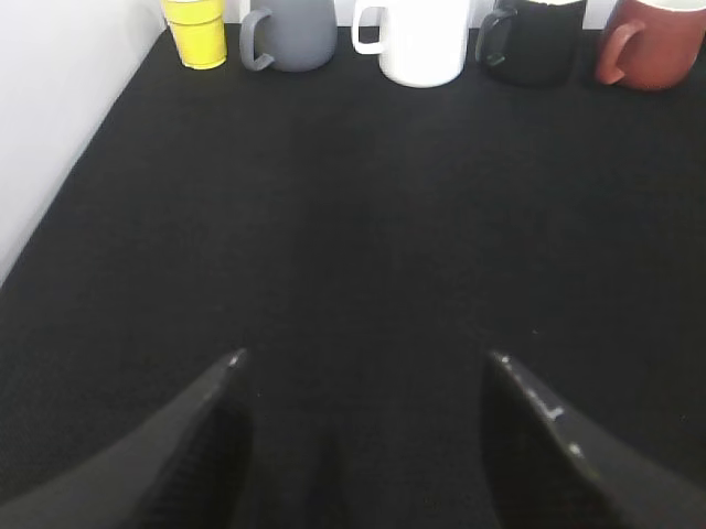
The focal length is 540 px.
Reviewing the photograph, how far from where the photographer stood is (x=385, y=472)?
11.15 inches

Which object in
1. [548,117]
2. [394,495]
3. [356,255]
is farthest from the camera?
[548,117]

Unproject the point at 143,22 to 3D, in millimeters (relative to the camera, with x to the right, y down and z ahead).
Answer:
(-236, -253, 617)

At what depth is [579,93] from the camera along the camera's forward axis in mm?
534

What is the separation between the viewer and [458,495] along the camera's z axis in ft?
0.901

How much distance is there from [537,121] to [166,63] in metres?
0.391

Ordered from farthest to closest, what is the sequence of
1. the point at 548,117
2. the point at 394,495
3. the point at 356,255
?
the point at 548,117 → the point at 356,255 → the point at 394,495

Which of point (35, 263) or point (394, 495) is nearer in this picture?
point (394, 495)

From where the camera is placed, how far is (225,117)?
0.514 metres

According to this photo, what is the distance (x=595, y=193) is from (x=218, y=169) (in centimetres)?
30.7

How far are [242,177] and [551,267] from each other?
0.252 meters

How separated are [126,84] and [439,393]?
0.474m

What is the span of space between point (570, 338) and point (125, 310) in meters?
0.286

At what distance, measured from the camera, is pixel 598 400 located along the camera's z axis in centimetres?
30.9

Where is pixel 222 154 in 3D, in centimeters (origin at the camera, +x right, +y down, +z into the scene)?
(-11.4, -8.0, 47.4)

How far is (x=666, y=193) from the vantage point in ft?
1.407

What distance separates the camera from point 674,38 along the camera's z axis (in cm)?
49.8

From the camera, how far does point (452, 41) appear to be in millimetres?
531

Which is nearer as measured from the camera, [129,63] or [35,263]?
[35,263]

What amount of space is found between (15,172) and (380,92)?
32.7cm

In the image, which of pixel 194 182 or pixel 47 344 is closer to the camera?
pixel 47 344

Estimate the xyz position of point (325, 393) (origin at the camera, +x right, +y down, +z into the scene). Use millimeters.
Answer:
(-16, 85, 314)

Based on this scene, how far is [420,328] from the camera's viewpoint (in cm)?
34.4
